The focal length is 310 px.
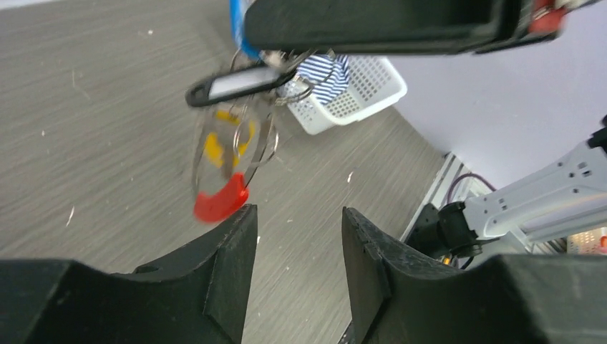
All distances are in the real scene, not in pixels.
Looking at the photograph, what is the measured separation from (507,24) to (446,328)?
8.4 centimetres

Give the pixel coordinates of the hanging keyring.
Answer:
(220, 203)

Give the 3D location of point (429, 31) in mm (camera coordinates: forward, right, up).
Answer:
(98, 40, 45)

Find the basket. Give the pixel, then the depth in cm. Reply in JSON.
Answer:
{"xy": [358, 93], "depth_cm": 71.8}

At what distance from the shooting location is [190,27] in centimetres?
60.3

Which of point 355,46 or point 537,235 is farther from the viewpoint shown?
point 537,235

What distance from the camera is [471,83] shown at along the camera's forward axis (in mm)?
688

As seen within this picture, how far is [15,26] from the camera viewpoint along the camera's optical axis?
45.2 centimetres

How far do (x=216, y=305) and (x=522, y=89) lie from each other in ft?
2.518

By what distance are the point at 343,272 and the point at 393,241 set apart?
0.438 m

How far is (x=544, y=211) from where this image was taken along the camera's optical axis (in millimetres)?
399

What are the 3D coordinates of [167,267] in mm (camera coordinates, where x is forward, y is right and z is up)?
(72, -32, -22)

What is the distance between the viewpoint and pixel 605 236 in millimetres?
693

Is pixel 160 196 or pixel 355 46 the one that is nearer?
pixel 355 46

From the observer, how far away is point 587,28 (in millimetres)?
535

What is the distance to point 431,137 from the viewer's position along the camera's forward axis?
31.17 inches

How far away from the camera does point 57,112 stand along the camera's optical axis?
42.4cm

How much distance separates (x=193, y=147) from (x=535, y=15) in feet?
1.553

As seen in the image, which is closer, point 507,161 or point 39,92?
point 39,92
